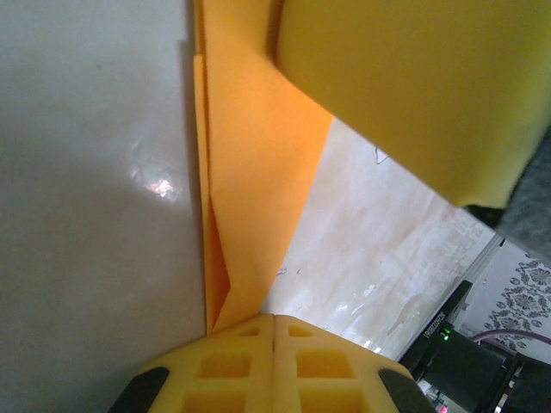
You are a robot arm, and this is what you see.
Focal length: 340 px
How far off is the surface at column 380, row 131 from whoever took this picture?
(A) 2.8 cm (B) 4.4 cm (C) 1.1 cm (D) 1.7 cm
(B)
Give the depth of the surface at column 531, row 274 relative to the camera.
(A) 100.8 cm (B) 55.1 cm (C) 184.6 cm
(B)
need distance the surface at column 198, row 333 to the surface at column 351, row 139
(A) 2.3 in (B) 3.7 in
(A)
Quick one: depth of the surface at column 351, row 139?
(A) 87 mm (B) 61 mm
(A)
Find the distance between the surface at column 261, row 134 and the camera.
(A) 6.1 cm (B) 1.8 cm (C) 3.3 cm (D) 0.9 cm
(A)
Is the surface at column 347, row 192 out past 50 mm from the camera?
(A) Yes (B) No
(A)
